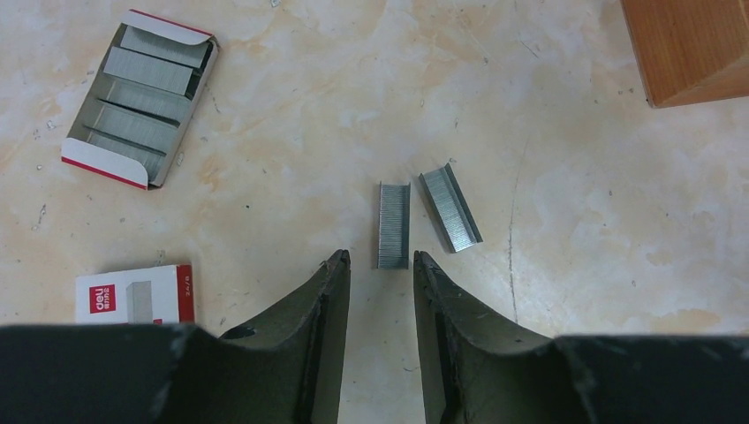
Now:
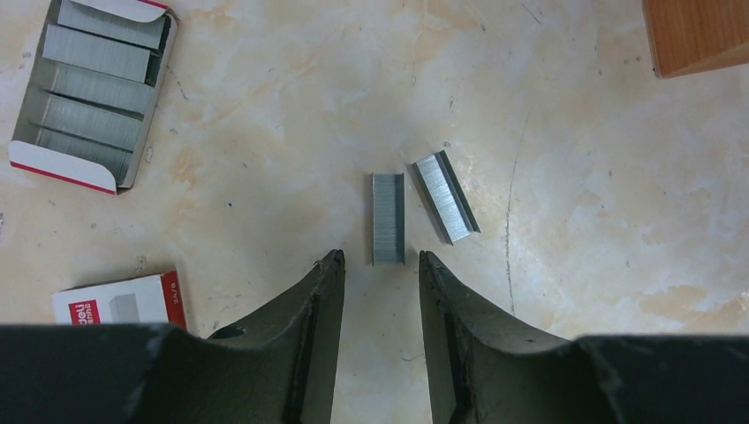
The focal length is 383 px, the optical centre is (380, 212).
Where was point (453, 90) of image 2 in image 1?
[458, 112]
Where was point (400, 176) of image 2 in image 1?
[407, 187]
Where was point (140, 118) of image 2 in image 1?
[177, 125]
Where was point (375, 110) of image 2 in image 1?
[386, 128]
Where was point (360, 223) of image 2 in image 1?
[368, 229]
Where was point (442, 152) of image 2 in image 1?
[448, 167]
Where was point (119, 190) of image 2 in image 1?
[150, 186]
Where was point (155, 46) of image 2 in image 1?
[197, 65]
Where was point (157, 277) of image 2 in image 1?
[173, 267]
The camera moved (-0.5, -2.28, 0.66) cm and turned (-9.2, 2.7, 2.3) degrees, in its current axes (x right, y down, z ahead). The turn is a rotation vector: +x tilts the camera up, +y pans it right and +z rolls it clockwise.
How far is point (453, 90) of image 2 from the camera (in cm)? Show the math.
Same point in image 1: (458, 112)
Lens distortion: small
With the camera's turn undone = (458, 112) rotated by (9.2, -2.7, -2.3) degrees = (438, 41)
Disparity in y = 41 - 90 = -49 px
Pixels from centre = 41 - 212 = -171 px
Depth = (focal length * move down - pixels from centre * move ahead) / disparity = (383 * (-2.28) - (-171) * 0.66) / (-49) = (-873.24 - (-112.86)) / (-49) = -760.38 / (-49) = 15.5 cm
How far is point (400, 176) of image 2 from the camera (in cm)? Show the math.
Same point in image 1: (407, 187)
Lens distortion: small
With the camera's turn undone = (407, 187) rotated by (9.2, -2.7, -2.3) degrees = (387, 123)
Disparity in y = 123 - 176 = -53 px
Pixels from centre = 123 - 212 = -89 px
Depth = (focal length * move down - pixels from centre * move ahead) / disparity = (383 * (-2.28) - (-89) * 0.66) / (-53) = (-873.24 - (-58.74)) / (-53) = -814.5 / (-53) = 15.4 cm
